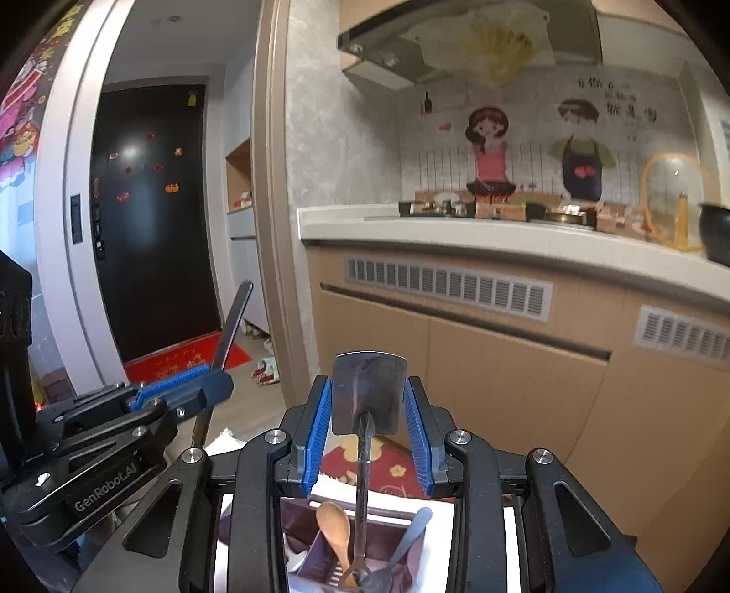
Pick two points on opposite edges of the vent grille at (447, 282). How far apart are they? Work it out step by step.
Actual span ≈ 7.5 cm
Opposite edges: (444, 299), (450, 267)
Span in pixels = √((450 - 444)² + (299 - 267)²) = 33 px
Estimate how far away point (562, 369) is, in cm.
46.8
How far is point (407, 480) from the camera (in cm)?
85.7
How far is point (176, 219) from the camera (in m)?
1.75
